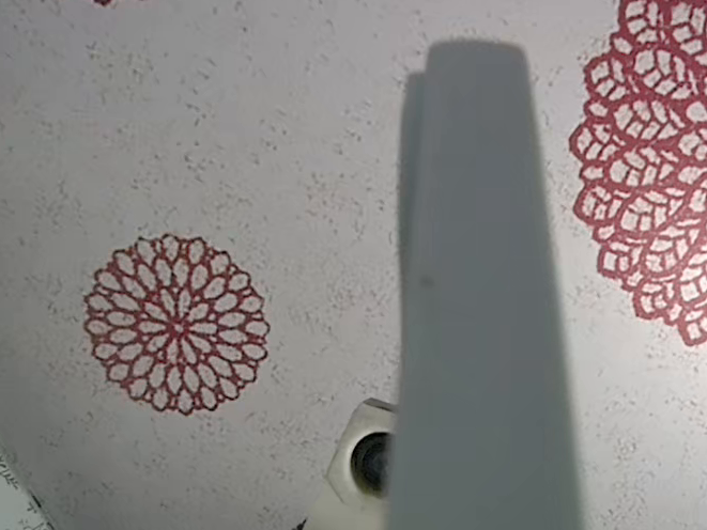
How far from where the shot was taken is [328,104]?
0.639 metres

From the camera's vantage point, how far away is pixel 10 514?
665 mm

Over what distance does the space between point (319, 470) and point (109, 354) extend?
229 mm

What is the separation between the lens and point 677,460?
0.708 metres

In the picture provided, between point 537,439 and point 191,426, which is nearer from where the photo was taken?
point 537,439

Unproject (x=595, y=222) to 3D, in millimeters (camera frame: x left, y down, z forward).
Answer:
(-226, -36, 646)

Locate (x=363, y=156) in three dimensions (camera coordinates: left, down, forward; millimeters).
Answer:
(-12, -90, 649)

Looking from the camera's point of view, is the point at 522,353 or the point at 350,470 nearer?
the point at 522,353

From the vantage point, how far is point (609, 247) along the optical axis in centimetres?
65.0

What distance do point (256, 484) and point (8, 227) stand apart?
325mm

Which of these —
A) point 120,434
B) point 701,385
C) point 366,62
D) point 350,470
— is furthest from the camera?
point 120,434

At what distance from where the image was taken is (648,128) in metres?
0.617

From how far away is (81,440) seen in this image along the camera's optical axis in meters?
0.754

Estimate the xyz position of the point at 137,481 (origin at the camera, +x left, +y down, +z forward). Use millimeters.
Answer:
(212, 207, 764)

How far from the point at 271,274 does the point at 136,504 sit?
277mm

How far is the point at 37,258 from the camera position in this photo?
703 millimetres

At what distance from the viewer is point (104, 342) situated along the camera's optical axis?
28.41 inches

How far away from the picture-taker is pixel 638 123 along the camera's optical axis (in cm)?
61.6

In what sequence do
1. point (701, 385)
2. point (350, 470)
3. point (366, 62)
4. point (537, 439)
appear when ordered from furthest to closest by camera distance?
point (701, 385) → point (366, 62) → point (350, 470) → point (537, 439)

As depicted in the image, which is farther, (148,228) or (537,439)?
(148,228)

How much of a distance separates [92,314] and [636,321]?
0.517m

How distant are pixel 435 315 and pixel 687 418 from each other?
0.729 meters

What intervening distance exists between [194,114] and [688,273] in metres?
0.472
